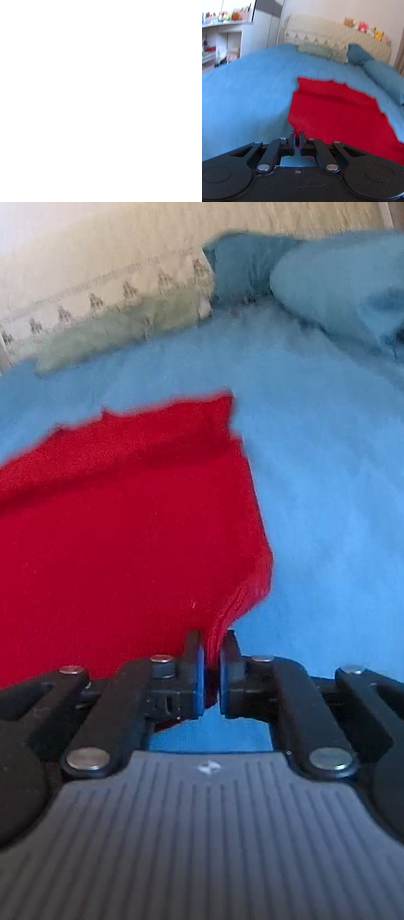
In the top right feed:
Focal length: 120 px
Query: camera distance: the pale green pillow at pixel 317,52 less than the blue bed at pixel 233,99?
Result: No.
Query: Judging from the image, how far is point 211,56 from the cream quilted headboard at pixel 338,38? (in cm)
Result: 164.0 centimeters.
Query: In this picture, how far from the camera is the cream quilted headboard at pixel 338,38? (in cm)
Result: 149.9 centimeters.
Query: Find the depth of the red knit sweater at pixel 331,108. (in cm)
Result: 40.3 centimeters.
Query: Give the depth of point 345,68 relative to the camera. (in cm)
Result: 107.2 centimeters.
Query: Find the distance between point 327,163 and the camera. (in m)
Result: 0.062 meters.
